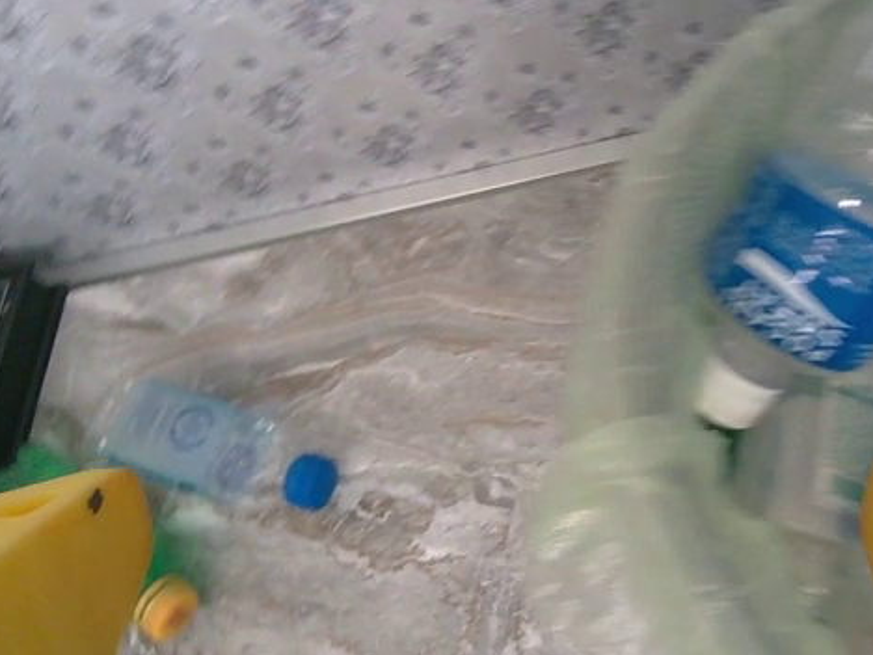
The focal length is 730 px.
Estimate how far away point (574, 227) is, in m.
0.526
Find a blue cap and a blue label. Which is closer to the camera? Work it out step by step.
Blue cap: at (311, 479), depth: about 42.6 cm
Blue label: at (823, 283), depth: about 20.8 cm
Depths: 20.8 < 42.6
Answer: blue label
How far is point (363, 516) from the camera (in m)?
0.451
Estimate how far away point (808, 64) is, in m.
0.231
